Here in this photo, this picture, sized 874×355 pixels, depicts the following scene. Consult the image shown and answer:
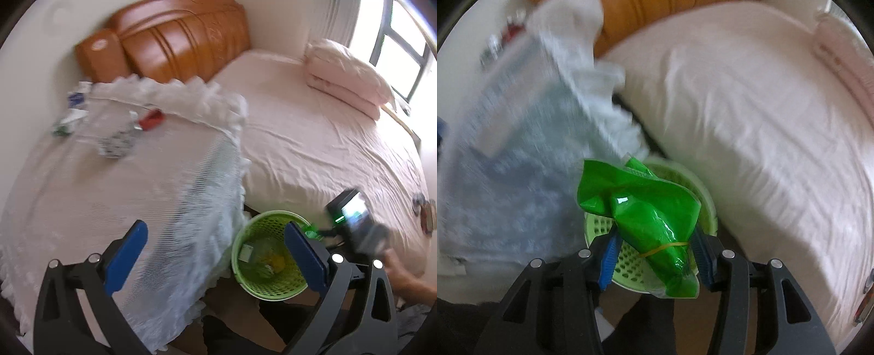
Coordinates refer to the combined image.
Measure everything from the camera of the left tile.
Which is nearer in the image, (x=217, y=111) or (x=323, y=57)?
(x=217, y=111)

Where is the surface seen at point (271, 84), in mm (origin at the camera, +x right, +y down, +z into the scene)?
(337, -559, 856)

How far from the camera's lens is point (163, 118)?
0.260 meters

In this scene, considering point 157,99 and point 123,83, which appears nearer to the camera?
point 157,99

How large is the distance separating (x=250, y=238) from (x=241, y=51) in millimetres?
1372

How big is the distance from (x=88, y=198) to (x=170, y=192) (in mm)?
135

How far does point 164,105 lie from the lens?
27.3 centimetres

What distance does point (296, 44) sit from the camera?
3.400 feet

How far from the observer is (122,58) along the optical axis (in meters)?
0.405

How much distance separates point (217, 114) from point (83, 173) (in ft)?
0.806

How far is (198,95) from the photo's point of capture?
266mm

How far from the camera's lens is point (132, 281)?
5.64 inches

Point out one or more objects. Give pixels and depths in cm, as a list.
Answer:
- green basket [262,276]: 55.0 cm
- bed sheet [314,142]: 62.8 cm
- headboard [178,41]: 54.7 cm
- white cover [164,169]: 21.2 cm

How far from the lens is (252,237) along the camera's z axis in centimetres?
59.0

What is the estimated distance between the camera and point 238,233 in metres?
0.440

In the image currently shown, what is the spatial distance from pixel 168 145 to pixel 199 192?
3.36 inches

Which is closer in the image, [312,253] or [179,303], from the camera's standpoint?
[312,253]

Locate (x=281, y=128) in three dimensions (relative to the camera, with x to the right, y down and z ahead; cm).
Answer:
(28.4, -21.3, 66.6)
